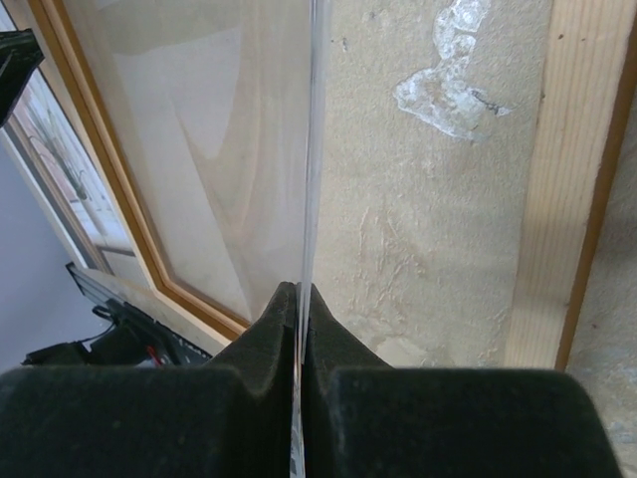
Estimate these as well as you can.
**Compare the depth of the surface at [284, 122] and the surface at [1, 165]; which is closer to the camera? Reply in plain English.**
The surface at [284, 122].

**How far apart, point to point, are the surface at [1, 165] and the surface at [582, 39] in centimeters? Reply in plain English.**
Close to 82.9 cm.

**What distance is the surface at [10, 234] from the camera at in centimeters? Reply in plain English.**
It's 71.3 cm away.

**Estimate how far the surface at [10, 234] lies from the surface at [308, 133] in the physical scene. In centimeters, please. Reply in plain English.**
My estimate is 74.5 cm.

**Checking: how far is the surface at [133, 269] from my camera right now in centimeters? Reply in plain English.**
Close to 46.5 cm.

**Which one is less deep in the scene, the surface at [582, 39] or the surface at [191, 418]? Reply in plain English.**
The surface at [191, 418] is closer.

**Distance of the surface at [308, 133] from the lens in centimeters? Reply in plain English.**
I'd estimate 18.5 cm.

